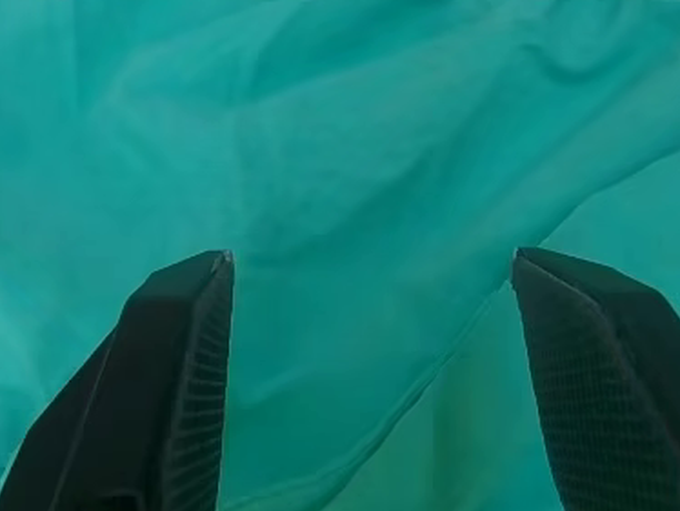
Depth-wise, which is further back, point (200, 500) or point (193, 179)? point (193, 179)
